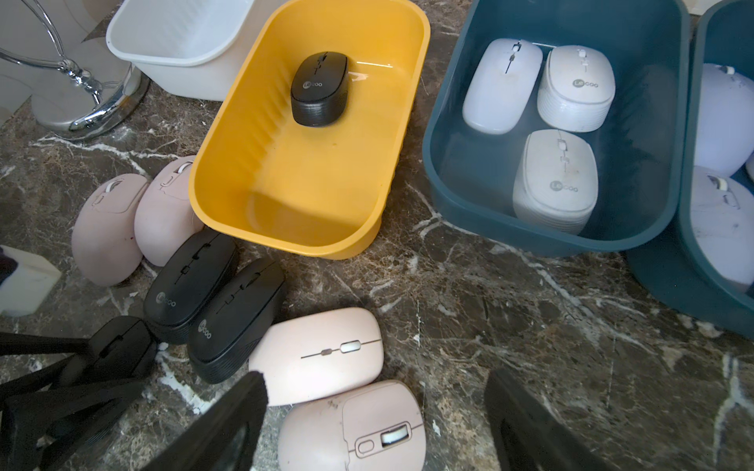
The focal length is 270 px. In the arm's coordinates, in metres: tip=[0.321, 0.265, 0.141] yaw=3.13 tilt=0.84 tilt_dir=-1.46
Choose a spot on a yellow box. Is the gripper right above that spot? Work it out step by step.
Yellow box: at (289, 185)
Where the gripper would land: (396, 362)
Offset right in the picture ≈ -0.109 m
Offset up in the picture ≈ 0.156 m
Picture right, in the arm's axes = (cos(yaw), sin(yaw)) = (cos(3.13), sin(3.13)) = (-1.000, 0.012)
Picture up, in the arm's axes = (-sin(yaw), cos(yaw)) = (-0.012, -1.000)
Move = offset right × picture right + offset up × picture up = -0.109 × (-1.000, 0.012) + 0.156 × (-0.012, -1.000) = (0.107, -0.157) m
Goal = tip + move = (0.321, 0.265) + (0.107, -0.157) = (0.428, 0.108) m
Distance to move = √(0.107² + (-0.157)²) = 0.190 m
Lined up (within 0.02 m)? 0.190 ≥ 0.02, so no
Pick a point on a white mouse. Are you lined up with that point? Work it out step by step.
White mouse: at (504, 81)
Where the gripper would land: (396, 362)
Offset right in the picture ≈ 0.107 m
Offset up in the picture ≈ 0.233 m
Picture right, in the arm's axes = (cos(yaw), sin(yaw)) = (cos(3.13), sin(3.13)) = (-1.000, 0.012)
Picture up, in the arm's axes = (-sin(yaw), cos(yaw)) = (-0.012, -1.000)
Move = offset right × picture right + offset up × picture up = 0.107 × (-1.000, 0.012) + 0.233 × (-0.012, -1.000) = (-0.110, -0.232) m
Goal = tip + move = (0.321, 0.265) + (-0.110, -0.232) = (0.211, 0.033) m
Distance to move = √((-0.110)² + (-0.232)²) = 0.257 m
Lined up (within 0.02 m)? 0.257 ≥ 0.02, so no
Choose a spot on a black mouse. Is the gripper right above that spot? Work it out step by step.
Black mouse: at (320, 81)
Where the gripper would land: (396, 362)
Offset right in the picture ≈ -0.072 m
Offset up in the picture ≈ 0.248 m
Picture right, in the arm's axes = (cos(yaw), sin(yaw)) = (cos(3.13), sin(3.13)) = (-1.000, 0.012)
Picture up, in the arm's axes = (-sin(yaw), cos(yaw)) = (-0.012, -1.000)
Move = offset right × picture right + offset up × picture up = -0.072 × (-1.000, 0.012) + 0.248 × (-0.012, -1.000) = (0.069, -0.249) m
Goal = tip + move = (0.321, 0.265) + (0.069, -0.249) = (0.390, 0.016) m
Distance to move = √(0.069² + (-0.249)²) = 0.258 m
Lined up (within 0.02 m)? 0.258 ≥ 0.02, so no
